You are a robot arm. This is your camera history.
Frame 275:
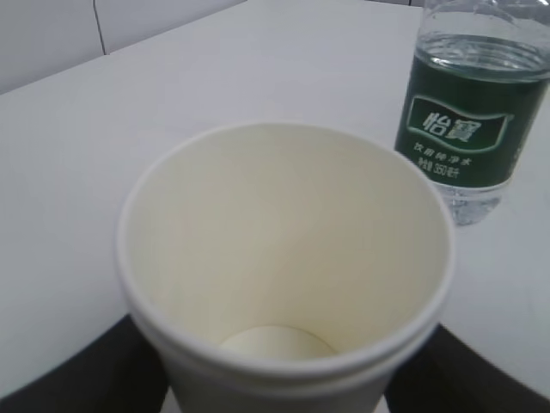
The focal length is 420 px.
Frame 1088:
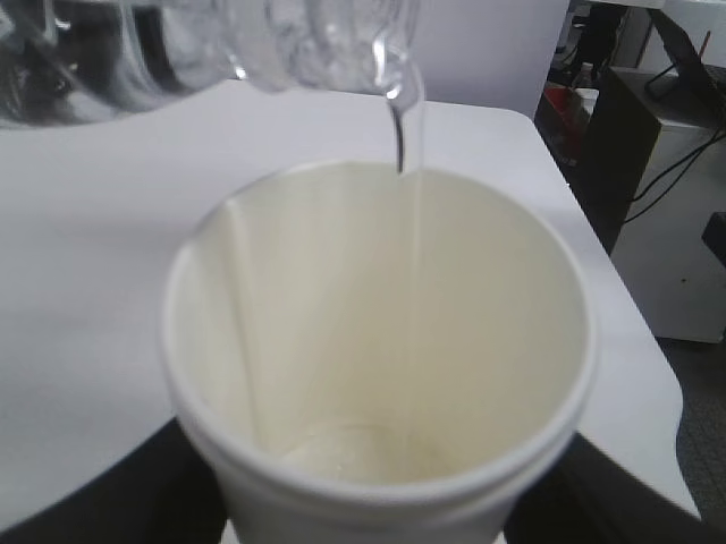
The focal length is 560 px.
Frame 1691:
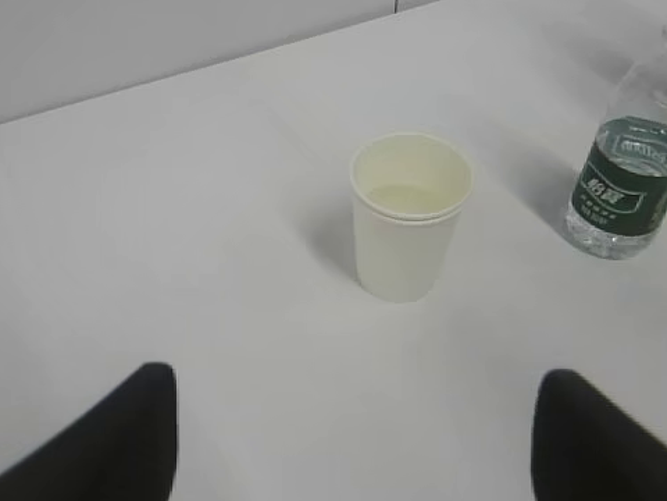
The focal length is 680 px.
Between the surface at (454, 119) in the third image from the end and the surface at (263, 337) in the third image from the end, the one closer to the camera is the surface at (263, 337) in the third image from the end.
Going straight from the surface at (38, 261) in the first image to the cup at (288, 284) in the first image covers 128 mm.
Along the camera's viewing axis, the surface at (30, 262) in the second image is 334 mm out.
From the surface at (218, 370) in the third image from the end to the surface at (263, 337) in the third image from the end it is 90 mm.
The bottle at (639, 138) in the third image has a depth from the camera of 408 mm.
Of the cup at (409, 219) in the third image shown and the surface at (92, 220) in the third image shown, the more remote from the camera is the surface at (92, 220) in the third image shown.
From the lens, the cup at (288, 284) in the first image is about 139 mm away.
